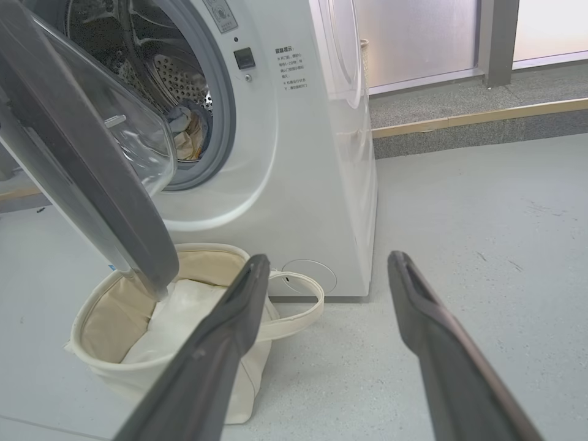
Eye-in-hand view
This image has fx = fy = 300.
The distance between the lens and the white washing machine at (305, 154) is 16.7 inches.
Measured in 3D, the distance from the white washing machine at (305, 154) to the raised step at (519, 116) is 35.2 inches.
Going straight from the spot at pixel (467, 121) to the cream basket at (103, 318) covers 43.8 inches.
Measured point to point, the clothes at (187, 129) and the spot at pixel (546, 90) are 45.5 inches apart.
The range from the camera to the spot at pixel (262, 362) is 20.3 inches.
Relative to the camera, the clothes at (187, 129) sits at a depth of 25.2 inches.
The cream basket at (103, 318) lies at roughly 21.6 inches from the camera.
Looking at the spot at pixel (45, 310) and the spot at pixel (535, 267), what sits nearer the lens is the spot at pixel (535, 267).
